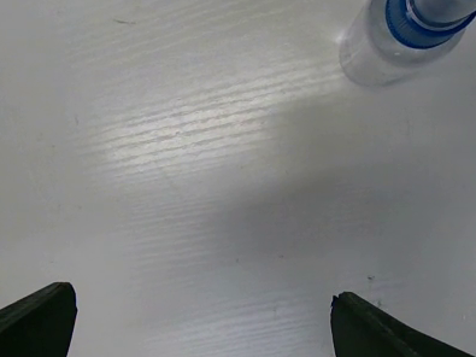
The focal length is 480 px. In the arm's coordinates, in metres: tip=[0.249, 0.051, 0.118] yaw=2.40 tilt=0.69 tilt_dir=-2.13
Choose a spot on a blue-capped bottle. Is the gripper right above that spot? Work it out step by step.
Blue-capped bottle: at (418, 12)
Going straight down, the gripper lands at: (239, 236)
Error right in the image ≈ 0.057 m
Error up in the image ≈ 0.081 m
Image right, in the arm's axes = (cos(yaw), sin(yaw)) = (cos(2.40), sin(2.40)) = (-0.737, 0.675)
Image up, in the arm's axes = (-sin(yaw), cos(yaw)) = (-0.675, -0.737)
Move = error right × image right + error up × image up = 0.057 × (-0.737, 0.675) + 0.081 × (-0.675, -0.737) = (-0.097, -0.021) m
New position = tip + move = (0.249, 0.051) + (-0.097, -0.021) = (0.152, 0.030) m
Length of the move = √((-0.097)² + (-0.021)²) = 0.099 m
Lined up (within 0.02 m)? 0.099 ≥ 0.02, so no
